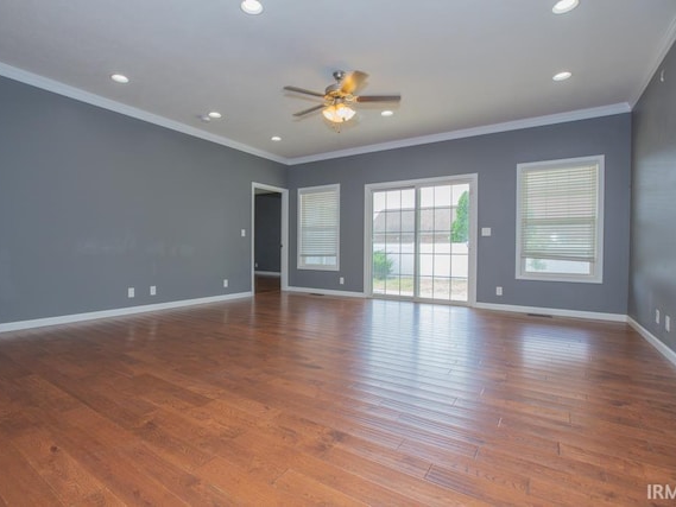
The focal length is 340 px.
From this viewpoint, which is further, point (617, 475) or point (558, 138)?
point (558, 138)

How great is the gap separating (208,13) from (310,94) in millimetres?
1090

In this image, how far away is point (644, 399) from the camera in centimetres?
238

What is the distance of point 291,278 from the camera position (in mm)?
7716

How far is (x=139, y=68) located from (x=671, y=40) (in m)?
5.21

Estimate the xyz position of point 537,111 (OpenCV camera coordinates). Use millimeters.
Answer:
(2825, -2027, 4953)

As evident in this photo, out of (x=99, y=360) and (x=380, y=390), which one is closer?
(x=380, y=390)

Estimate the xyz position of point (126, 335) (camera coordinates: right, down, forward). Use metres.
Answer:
(-2.38, 0.92, 3.73)

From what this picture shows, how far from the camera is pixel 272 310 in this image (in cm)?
538

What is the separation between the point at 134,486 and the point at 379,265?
561cm

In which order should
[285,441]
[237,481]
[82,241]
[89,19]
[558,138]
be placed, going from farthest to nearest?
[558,138] > [82,241] > [89,19] > [285,441] > [237,481]

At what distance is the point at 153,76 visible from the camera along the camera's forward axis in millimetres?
3847

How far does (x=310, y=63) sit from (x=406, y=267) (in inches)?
155

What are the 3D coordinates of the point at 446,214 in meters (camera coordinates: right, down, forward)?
(1.88, -0.69, 6.03)

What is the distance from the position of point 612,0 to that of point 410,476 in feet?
12.0

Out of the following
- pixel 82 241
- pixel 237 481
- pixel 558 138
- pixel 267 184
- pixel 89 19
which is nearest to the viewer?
pixel 237 481

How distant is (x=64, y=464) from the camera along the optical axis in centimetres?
152

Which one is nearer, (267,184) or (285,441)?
(285,441)

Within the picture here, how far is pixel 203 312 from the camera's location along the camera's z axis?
16.6ft

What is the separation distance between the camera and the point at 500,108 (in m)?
4.86

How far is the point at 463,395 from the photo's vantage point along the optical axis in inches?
93.1

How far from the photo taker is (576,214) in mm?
5074

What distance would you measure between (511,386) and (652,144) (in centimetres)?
328
